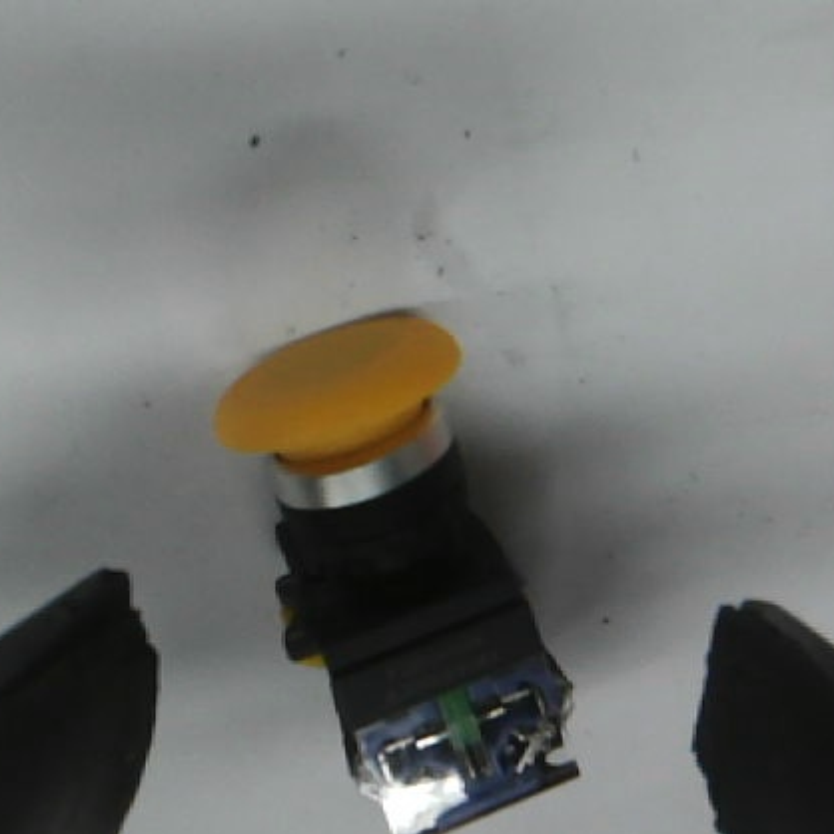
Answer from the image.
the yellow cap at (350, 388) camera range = 5.6in
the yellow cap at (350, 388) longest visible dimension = 1.5in
